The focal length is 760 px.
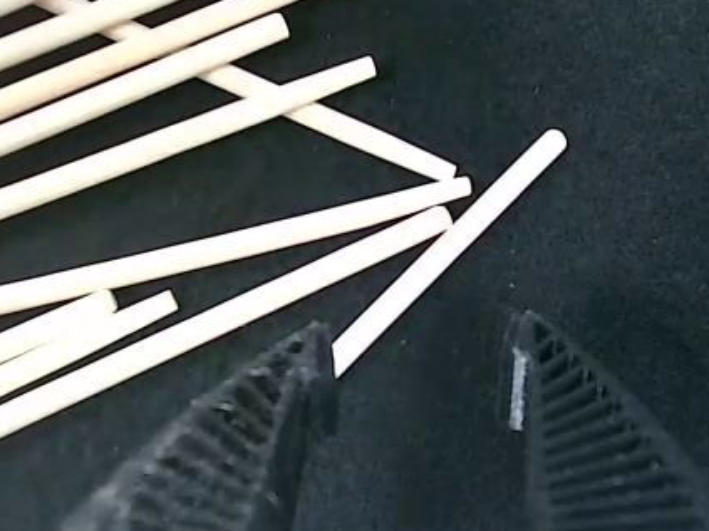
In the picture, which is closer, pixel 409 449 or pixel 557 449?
pixel 557 449

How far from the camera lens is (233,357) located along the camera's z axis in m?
0.16

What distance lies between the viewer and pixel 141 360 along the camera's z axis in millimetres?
160

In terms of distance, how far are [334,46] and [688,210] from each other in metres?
0.09

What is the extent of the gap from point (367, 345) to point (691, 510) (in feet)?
0.27

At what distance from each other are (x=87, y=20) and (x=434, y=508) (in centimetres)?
12.8

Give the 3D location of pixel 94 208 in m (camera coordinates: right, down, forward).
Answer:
(-0.056, -0.012, 0.167)

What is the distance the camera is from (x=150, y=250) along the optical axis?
0.545 ft

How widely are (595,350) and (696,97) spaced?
6.5 centimetres

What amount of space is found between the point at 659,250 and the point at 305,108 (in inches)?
3.43

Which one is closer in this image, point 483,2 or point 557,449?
point 557,449

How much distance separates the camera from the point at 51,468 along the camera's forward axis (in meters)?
0.16

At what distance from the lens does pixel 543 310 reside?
0.554 ft

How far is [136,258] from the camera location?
164 mm

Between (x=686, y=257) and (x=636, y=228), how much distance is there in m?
0.01

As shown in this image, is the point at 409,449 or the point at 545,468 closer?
the point at 545,468

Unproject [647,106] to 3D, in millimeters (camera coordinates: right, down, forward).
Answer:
(69, -38, 176)

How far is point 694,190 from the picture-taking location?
174 mm

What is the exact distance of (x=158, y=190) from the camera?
16.8 centimetres

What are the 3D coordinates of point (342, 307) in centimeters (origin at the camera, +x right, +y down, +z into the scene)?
(-0.3, 0.9, 16.6)

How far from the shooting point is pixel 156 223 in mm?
167
